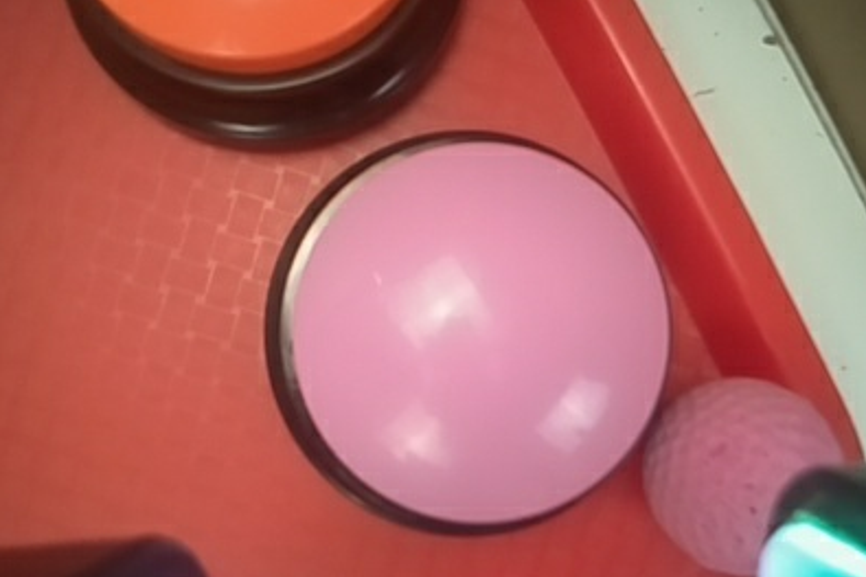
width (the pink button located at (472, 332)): 73 mm
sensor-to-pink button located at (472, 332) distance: 130 mm
